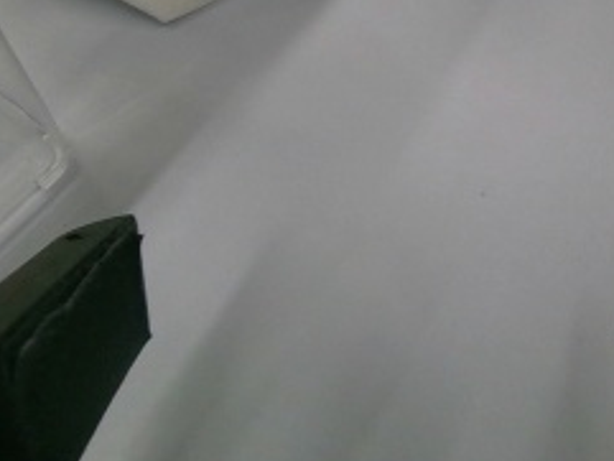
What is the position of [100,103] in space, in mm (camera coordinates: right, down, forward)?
(-59, -37, 160)

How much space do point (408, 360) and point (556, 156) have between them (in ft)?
0.268

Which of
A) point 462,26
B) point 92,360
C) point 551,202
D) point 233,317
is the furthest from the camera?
point 462,26

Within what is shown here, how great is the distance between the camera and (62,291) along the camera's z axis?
0.242 feet

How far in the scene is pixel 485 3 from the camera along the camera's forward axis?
0.191 meters

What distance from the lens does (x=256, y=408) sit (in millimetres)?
132

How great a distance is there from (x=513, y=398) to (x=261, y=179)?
0.087 meters

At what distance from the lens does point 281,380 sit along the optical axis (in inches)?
5.29

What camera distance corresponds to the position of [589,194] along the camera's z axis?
164 mm

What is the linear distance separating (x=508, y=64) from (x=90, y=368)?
0.161 meters

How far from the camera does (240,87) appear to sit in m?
0.166

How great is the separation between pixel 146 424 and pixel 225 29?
0.118 meters

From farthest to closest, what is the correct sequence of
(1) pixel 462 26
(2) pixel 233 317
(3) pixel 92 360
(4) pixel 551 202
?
(1) pixel 462 26 > (4) pixel 551 202 > (2) pixel 233 317 > (3) pixel 92 360

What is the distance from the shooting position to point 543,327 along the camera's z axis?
14.6cm

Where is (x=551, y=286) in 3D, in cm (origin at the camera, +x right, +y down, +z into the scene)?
(6.8, 1.6, 15.1)

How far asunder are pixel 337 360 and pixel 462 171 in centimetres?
6.7

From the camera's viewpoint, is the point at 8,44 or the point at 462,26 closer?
the point at 8,44

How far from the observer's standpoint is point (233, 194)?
5.99 inches

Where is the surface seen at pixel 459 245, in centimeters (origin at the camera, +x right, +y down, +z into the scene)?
(4.3, 0.4, 15.3)

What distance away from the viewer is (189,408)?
130 mm

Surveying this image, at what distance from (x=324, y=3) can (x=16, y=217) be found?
0.116 m

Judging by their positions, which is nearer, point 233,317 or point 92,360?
point 92,360

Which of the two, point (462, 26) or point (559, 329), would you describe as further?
point (462, 26)
